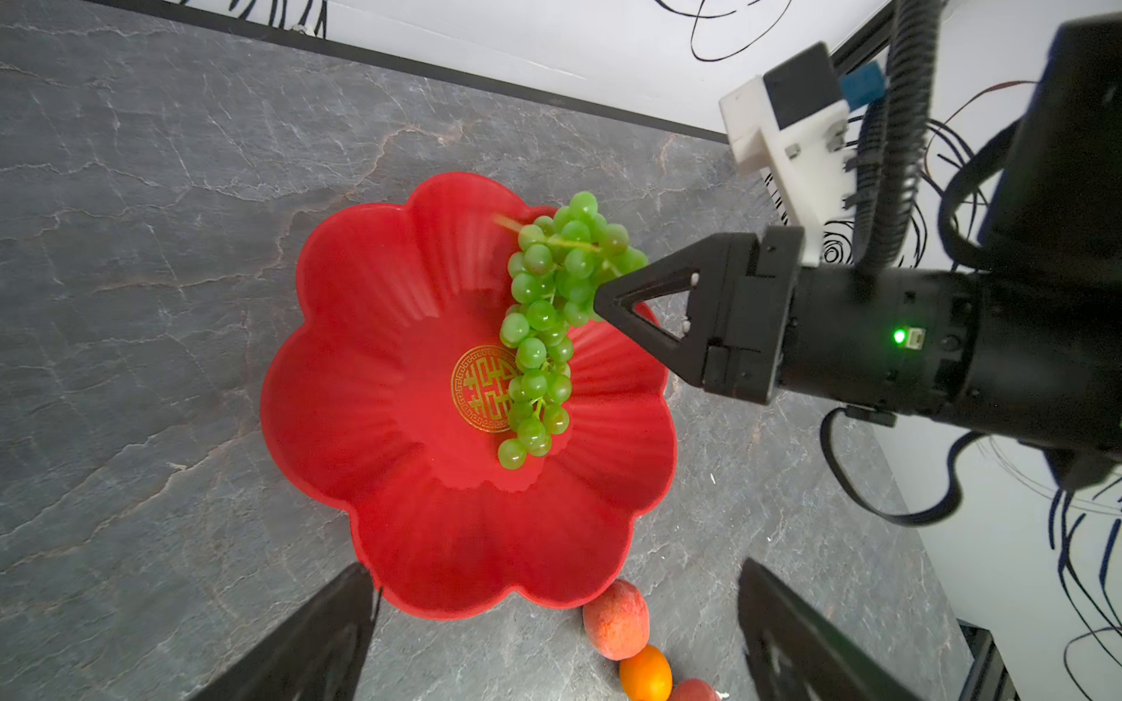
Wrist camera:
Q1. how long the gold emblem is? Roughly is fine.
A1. Around 57 millimetres, longest side.

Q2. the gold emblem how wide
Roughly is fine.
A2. Just about 40 millimetres.

